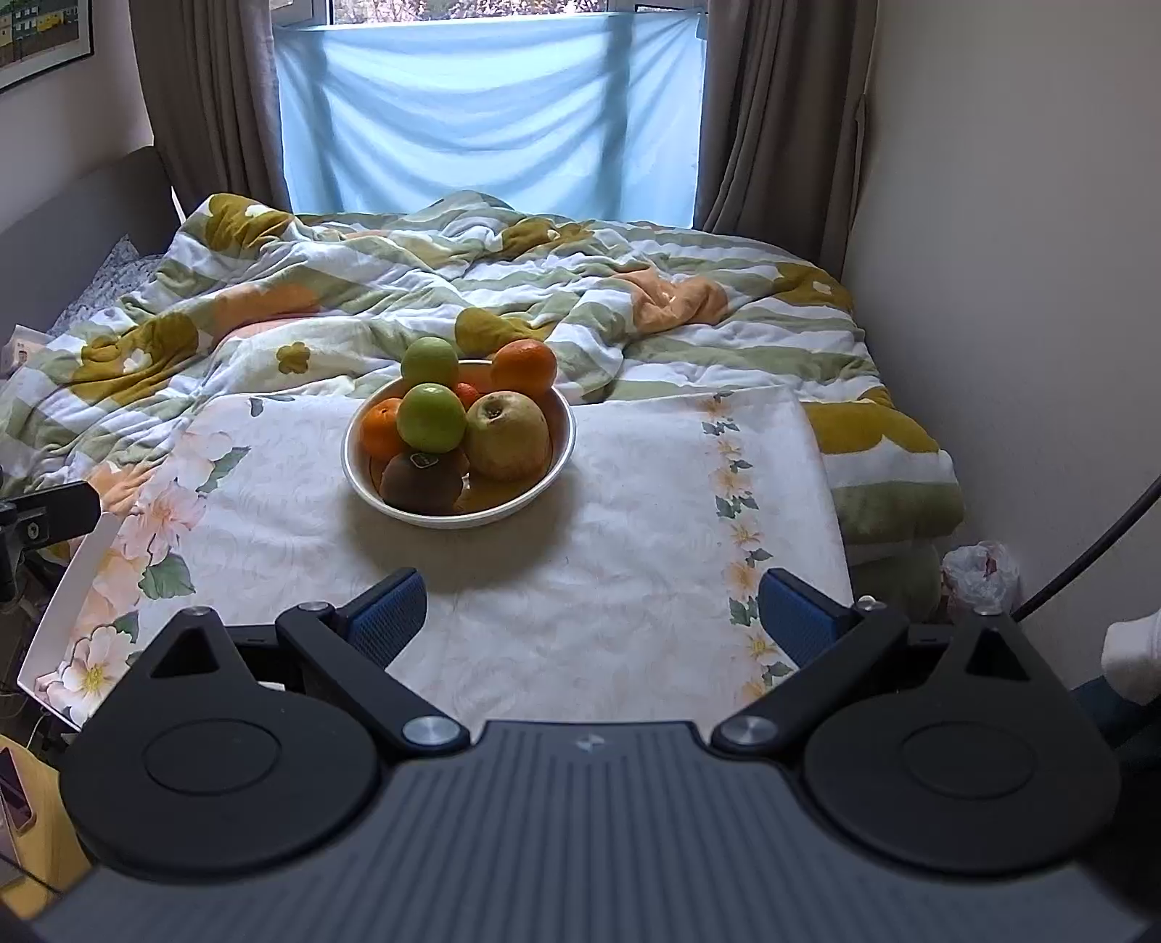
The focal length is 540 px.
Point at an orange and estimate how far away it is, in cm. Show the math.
Location: (522, 365)
Endpoints: (492, 360), (556, 373)
Size in pixels = √((556 − 492)² + (373 − 360)²) = 65 px
True size ≈ 5.5 cm
Distance = focal length × true size ÷ size in pixels = 540 × 5.5 ÷ 65 = 45.7 cm
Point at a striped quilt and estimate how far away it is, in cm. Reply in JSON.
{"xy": [260, 302], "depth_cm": 90.3}
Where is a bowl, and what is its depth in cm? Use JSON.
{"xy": [473, 371], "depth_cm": 50.5}
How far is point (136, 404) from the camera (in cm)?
76.5
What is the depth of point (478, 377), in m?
0.506
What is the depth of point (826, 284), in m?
1.116
